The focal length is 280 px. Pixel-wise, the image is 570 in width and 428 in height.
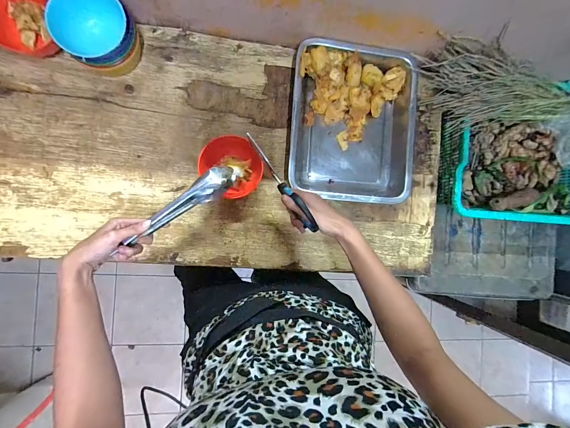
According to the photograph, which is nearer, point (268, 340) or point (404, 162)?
point (268, 340)

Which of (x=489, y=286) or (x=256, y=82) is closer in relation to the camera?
(x=256, y=82)

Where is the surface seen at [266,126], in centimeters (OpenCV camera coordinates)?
(-3.7, -17.5, 55.5)

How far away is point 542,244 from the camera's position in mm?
717

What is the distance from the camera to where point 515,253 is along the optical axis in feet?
2.332

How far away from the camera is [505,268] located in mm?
706

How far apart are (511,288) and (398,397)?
69.2cm

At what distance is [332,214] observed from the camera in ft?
1.442

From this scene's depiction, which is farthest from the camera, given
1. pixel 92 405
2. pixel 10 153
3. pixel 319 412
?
pixel 10 153

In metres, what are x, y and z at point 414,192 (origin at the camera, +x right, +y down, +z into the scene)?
(0.278, -0.047, 0.600)

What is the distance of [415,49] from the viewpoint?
1.740ft

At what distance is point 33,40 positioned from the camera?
18.88 inches

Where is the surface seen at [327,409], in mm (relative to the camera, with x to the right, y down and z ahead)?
(31, 143, 204)

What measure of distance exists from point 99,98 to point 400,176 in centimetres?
59.0

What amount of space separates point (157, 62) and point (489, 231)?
0.849 m

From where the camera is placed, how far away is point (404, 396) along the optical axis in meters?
0.220

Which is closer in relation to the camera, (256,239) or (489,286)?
(256,239)

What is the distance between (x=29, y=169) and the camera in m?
0.490

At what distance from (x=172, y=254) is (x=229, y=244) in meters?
0.107

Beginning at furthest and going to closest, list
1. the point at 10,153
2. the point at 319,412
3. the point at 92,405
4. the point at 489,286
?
the point at 489,286 > the point at 10,153 > the point at 92,405 > the point at 319,412

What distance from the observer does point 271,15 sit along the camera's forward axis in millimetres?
483

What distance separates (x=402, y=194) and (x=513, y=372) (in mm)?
1662

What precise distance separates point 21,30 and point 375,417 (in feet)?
2.407
